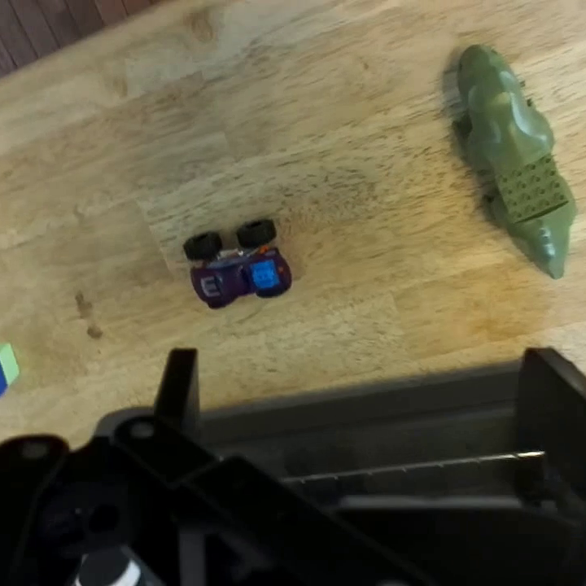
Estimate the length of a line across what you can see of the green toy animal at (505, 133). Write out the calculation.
Actual size: about 15.9 cm
Opposite edges: (474, 46), (558, 277)
Size in the image = sqrt((558 - 474)^2 + (277 - 46)^2) = 246 px
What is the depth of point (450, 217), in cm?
41.1
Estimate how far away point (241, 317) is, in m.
0.475
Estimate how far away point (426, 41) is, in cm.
36.0
